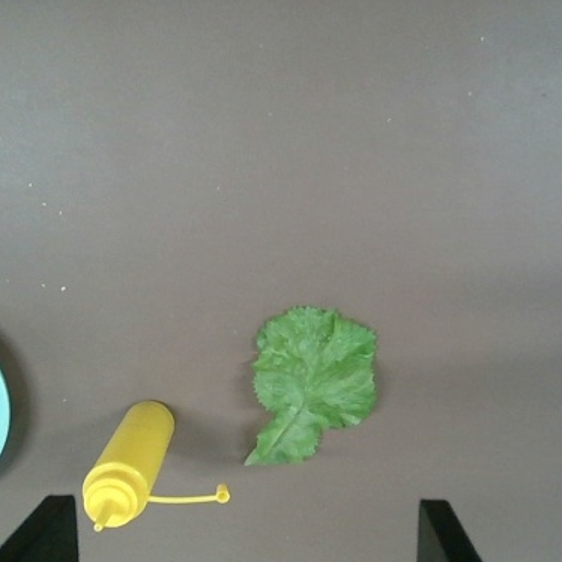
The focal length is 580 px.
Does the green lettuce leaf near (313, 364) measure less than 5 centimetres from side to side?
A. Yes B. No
B.
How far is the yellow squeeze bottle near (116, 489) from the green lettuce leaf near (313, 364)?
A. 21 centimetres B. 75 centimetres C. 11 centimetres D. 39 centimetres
A.
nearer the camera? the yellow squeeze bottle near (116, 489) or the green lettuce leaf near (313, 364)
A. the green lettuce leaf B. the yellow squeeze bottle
B.
